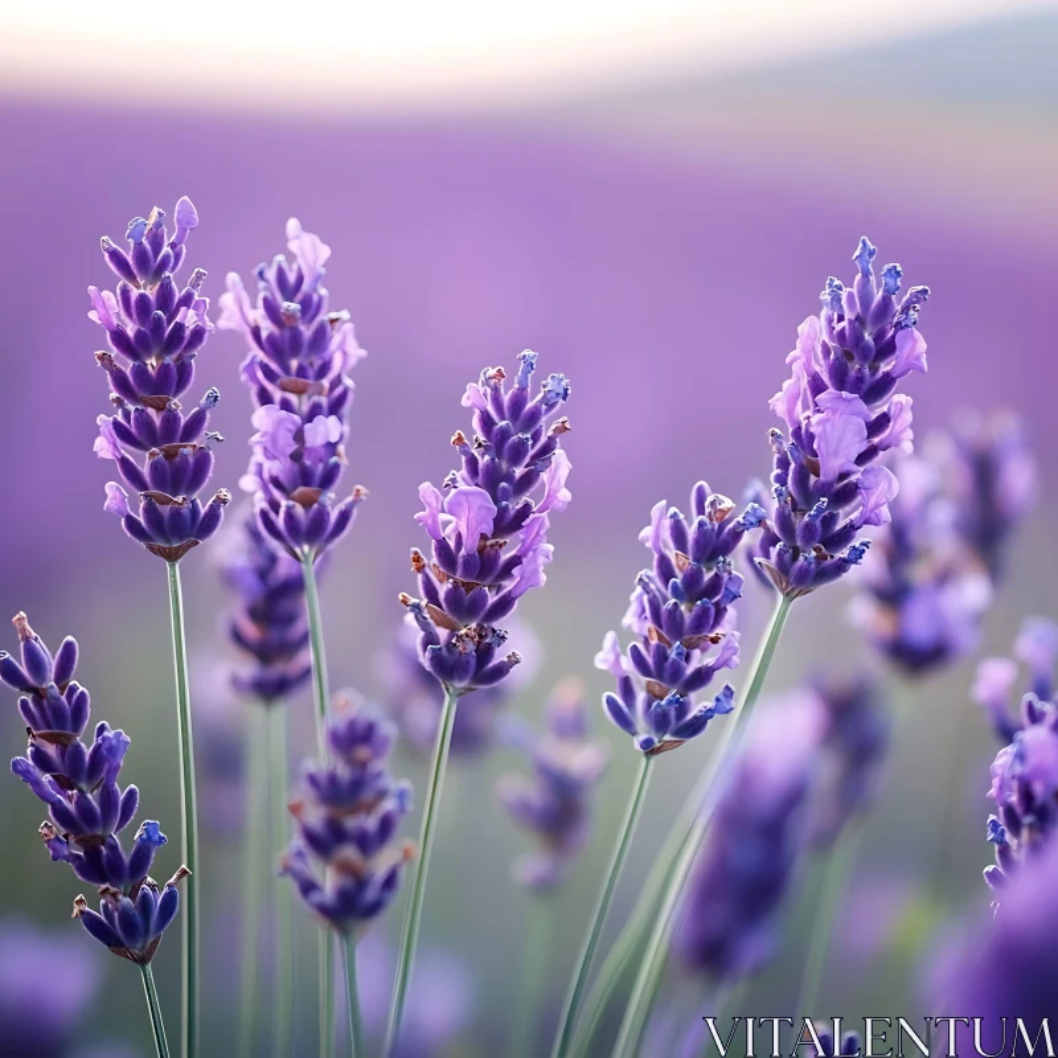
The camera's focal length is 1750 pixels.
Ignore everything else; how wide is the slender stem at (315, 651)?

0.2 centimetres

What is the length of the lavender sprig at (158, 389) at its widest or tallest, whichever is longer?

4.8 centimetres

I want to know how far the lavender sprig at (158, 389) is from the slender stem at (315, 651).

4.3 centimetres

